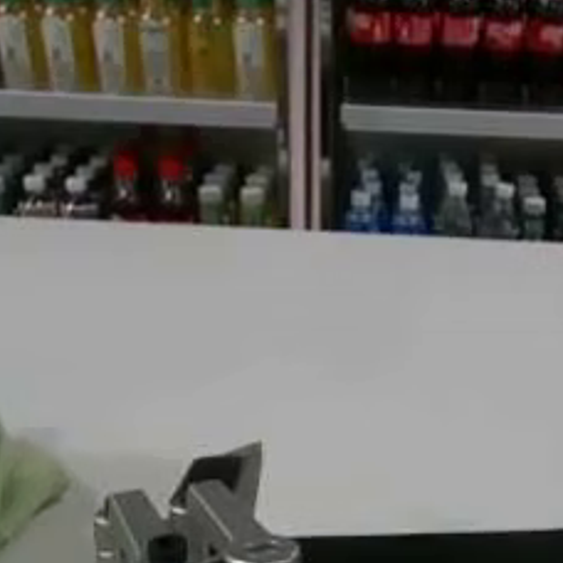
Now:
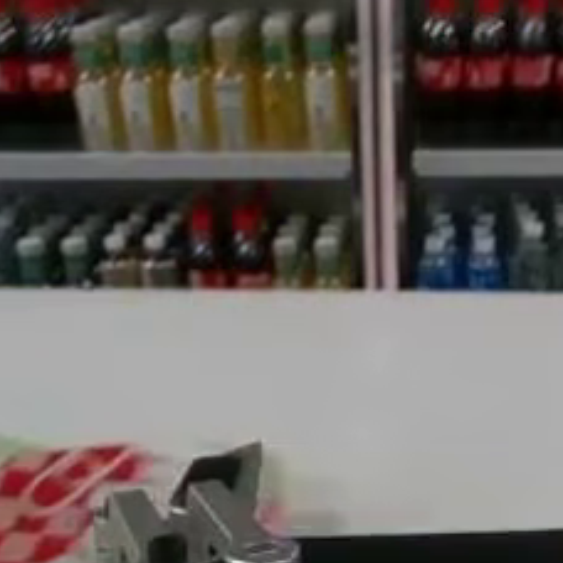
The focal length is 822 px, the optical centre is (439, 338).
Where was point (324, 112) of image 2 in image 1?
[252, 60]
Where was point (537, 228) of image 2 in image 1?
[462, 187]
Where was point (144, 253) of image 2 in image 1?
[65, 195]
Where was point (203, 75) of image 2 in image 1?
[128, 15]
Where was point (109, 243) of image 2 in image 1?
[29, 183]
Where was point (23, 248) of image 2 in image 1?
out of view
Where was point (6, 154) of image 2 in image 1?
out of view
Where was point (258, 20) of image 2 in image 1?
out of view
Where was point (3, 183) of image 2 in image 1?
out of view
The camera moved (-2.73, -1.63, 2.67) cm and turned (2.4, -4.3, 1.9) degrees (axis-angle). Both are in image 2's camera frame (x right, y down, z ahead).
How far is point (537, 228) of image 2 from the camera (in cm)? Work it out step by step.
In image 1: (462, 187)
Lens distortion: small
Corrected for the turn = (462, 187) rotated by (-2.4, 4.3, -1.9) degrees = (519, 220)
Disparity in x = 519 - 537 = -18 px
Pixels from centre = 519 - 439 = 80 px
Depth = (focal length * move right - pixels from centre * move ahead) / disparity = (822 * (-2.73) - 80 * 2.67) / (-18) = (-2244.06 - 213.6) / (-18) = -2457.66 / (-18) = 136.5 cm
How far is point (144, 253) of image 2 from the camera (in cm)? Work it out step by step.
In image 1: (65, 195)
Lens distortion: small
Corrected for the turn = (65, 195) rotated by (-2.4, 4.3, -1.9) degrees = (135, 245)
Disparity in x = 135 - 144 = -9 px, too small to triangulate
Estimated depth ≈ 138.0 cm
